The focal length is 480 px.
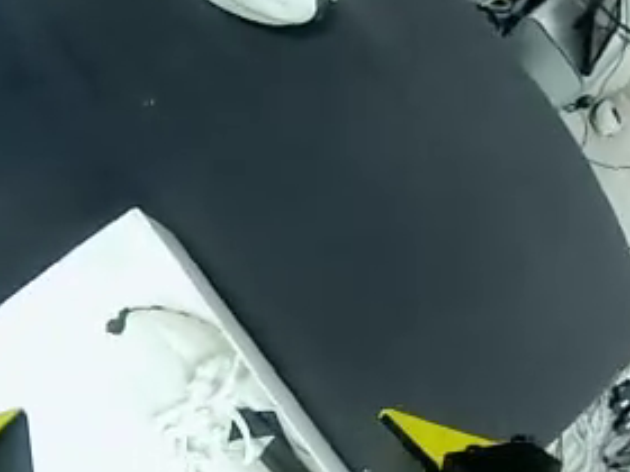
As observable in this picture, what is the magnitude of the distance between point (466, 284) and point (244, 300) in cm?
20.8

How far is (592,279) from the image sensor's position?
45.3 cm

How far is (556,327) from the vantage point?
1.452 ft

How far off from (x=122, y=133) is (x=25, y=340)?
0.218 metres

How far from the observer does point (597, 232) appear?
458 millimetres

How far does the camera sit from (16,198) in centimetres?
38.6

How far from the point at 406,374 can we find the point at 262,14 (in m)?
0.354

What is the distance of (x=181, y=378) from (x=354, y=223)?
0.199 metres

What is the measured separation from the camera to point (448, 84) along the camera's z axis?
449 millimetres

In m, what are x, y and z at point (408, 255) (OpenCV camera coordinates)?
(0.086, 0.017, 0.427)

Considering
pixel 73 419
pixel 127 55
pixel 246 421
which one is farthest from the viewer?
pixel 127 55

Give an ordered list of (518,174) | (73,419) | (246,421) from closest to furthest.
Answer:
(246,421) < (73,419) < (518,174)

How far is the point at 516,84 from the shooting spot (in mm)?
460

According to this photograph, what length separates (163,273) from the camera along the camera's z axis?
15.52 inches

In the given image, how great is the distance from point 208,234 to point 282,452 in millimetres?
195

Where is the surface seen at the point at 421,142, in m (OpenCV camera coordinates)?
(0.104, -0.087, 0.439)

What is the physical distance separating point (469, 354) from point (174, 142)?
1.109 ft

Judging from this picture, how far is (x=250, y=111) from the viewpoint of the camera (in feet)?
1.380

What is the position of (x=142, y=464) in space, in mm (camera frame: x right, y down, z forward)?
(-149, 212, 378)

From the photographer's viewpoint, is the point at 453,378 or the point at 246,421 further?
the point at 453,378

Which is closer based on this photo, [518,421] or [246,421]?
[246,421]

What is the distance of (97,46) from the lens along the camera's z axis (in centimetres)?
40.9

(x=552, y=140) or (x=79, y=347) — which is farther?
(x=552, y=140)
